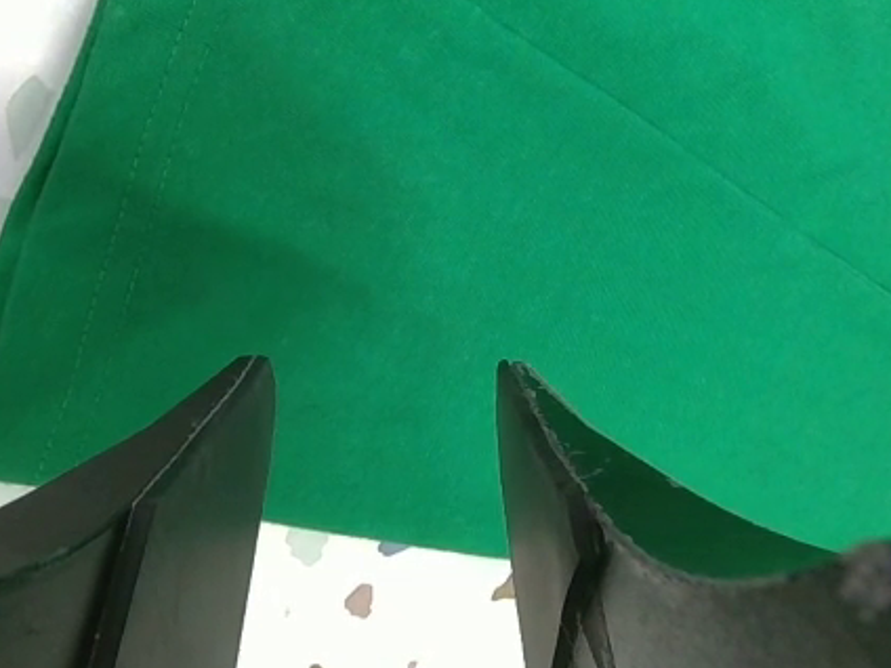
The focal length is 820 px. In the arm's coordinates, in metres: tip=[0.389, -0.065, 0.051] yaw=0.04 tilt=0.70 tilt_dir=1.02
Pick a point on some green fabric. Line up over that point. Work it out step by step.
Green fabric: pixel (635, 64)
Going straight down, the gripper lands at: (315, 309)
Error right in the image: about 0.086 m
Error up in the image: about 0.052 m
Image right, in the arm's axes = (cos(yaw), sin(yaw)) = (cos(0.04), sin(0.04)) = (0.999, 0.040)
Image up, in the arm's axes = (-sin(yaw), cos(yaw)) = (-0.040, 0.999)
Move = error right * image right + error up * image up = 0.086 * (0.999, 0.040) + 0.052 * (-0.040, 0.999) = (0.084, 0.055) m
Goal = tip + move = (0.389, -0.065) + (0.084, 0.055) = (0.473, -0.010) m
Length of the move = sqrt(0.084^2 + 0.055^2) = 0.100 m
Lined up before the move (within 0.02 m)? 0.100 >= 0.02, so no
